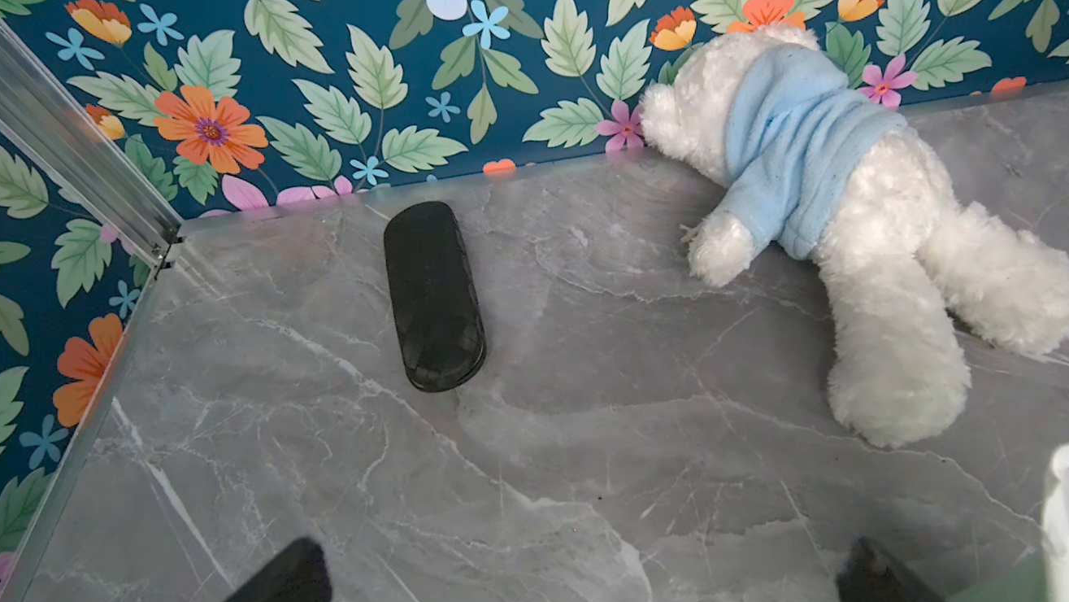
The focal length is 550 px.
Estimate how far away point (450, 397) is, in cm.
38.6
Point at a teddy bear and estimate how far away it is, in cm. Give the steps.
Position in the image: (827, 169)
Endpoints: (682, 65), (959, 344)
Size in pixels = √((959 − 682)² + (344 − 65)²) = 393 px
Real size ≈ 25.5 cm
Distance from the camera = focal length × real size / size in pixels = 550 × 25.5 / 393 = 35.7 cm
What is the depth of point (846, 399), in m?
0.323
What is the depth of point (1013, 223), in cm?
42.8
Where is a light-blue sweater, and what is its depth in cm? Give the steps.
Position in the image: (806, 125)
Endpoints: (739, 218), (844, 73)
Size in pixels = √((844 − 739)² + (218 − 73)²) = 179 px
Real size ≈ 11.5 cm
Distance from the camera = focal length × real size / size in pixels = 550 × 11.5 / 179 = 35.3 cm
